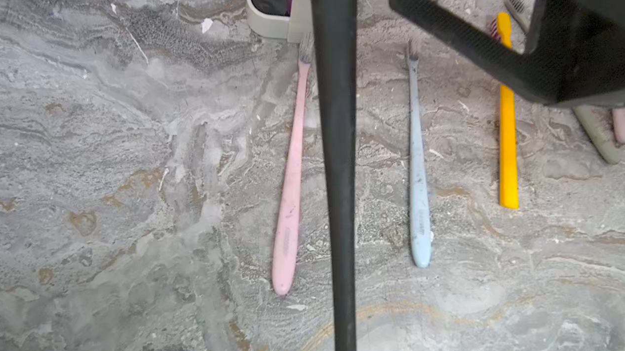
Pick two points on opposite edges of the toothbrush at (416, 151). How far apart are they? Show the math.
True size ≈ 18.1 cm
Edge pixels: (411, 40), (422, 267)
Apparent size = √((422 − 411)² + (267 − 40)²) = 227 px
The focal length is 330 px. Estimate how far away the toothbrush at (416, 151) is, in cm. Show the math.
Depth = focal length × true size ÷ apparent size = 330 × 18.1 ÷ 227 = 26.3 cm
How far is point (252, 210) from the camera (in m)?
0.229
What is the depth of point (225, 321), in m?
0.209
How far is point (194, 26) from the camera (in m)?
0.249
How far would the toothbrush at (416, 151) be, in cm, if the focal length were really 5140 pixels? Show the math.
Depth = focal length × true size ÷ apparent size = 5140 × 18.1 ÷ 227 = 409.8 cm
